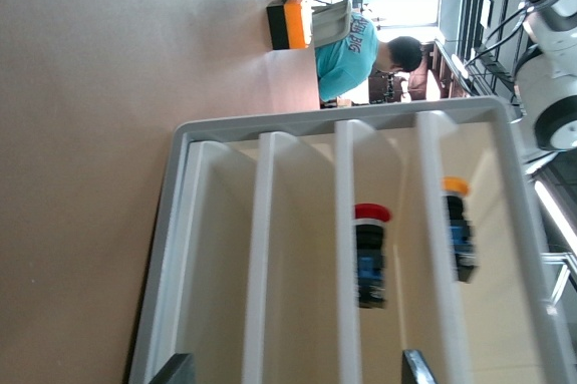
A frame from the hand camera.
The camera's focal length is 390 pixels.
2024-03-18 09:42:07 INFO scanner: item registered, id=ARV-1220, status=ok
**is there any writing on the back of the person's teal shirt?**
yes, there are light-colored letters printed across the back of the shirt.

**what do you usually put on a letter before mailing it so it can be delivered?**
a postage stamp

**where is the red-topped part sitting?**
in a compartment of the bin

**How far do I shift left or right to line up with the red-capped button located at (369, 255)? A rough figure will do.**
right: 44mm

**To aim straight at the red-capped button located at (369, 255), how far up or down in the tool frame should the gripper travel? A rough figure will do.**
up: 23mm

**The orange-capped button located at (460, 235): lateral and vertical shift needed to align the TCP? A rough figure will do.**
right: 110mm, then up: 38mm

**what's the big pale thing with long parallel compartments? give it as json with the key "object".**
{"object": "divided bin"}

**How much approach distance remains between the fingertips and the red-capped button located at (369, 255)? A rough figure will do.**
129mm

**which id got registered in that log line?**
the registered id is ARV-1220.

